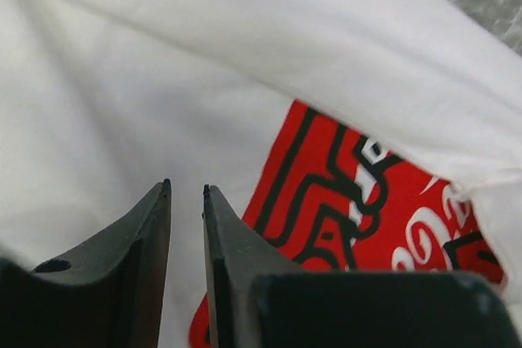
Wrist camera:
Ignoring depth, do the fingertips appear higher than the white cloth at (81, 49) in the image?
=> No
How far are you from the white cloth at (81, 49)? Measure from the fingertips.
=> Roughly 9.1 centimeters
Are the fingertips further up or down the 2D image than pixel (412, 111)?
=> Down
